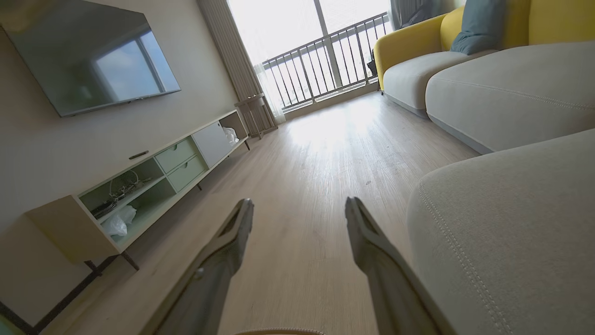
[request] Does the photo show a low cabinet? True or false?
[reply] true
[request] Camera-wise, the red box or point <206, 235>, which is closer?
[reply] This image doesn't seem to have a red box in it.
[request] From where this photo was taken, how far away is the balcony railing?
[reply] 11.6 feet
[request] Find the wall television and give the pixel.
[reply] <88, 51>
